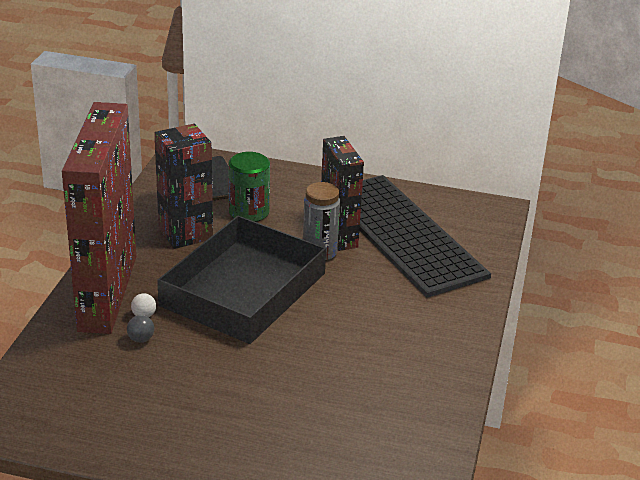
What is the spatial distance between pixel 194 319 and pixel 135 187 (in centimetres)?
42.6

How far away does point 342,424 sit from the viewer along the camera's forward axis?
1737 mm

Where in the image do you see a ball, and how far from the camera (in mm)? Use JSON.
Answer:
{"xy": [143, 305], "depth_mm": 1900}

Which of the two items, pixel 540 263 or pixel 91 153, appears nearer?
pixel 91 153

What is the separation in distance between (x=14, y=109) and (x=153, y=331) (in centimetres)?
232.1

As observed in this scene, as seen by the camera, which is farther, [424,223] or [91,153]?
[424,223]

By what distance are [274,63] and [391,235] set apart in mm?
508

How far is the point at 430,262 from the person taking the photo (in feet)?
6.744

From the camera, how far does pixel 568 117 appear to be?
408.3 cm

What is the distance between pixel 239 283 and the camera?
2008 mm

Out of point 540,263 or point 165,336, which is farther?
point 540,263

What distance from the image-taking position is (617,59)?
4.139m

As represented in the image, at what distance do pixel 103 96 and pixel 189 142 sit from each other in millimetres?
1422

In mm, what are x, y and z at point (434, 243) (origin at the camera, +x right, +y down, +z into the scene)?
(201, 6, 2104)

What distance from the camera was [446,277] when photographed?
79.55 inches

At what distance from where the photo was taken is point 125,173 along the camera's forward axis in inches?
75.58

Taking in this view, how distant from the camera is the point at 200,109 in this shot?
252.1 cm

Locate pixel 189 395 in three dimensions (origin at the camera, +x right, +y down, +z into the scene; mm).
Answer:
(-193, 230, 1776)
